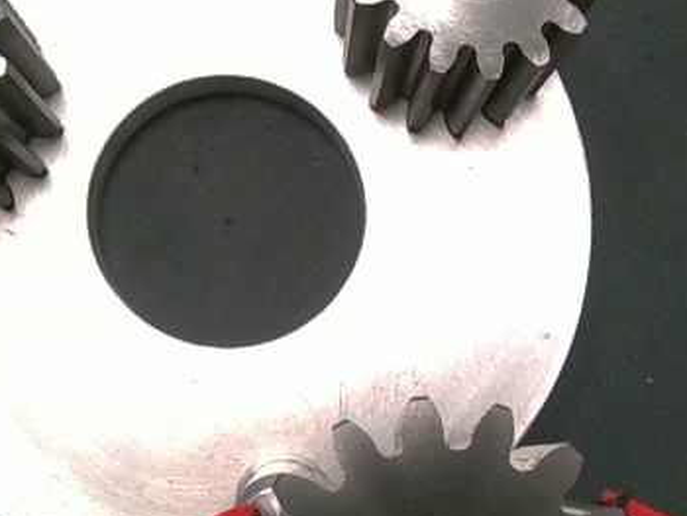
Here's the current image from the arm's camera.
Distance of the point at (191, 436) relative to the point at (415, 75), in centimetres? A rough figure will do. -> about 7 centimetres
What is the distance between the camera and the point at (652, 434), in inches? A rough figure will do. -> about 6 inches
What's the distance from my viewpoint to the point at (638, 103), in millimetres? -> about 153 millimetres
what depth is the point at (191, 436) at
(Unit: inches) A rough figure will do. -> about 5 inches
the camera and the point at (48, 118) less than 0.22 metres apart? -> yes
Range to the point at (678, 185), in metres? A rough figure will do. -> about 0.15 metres
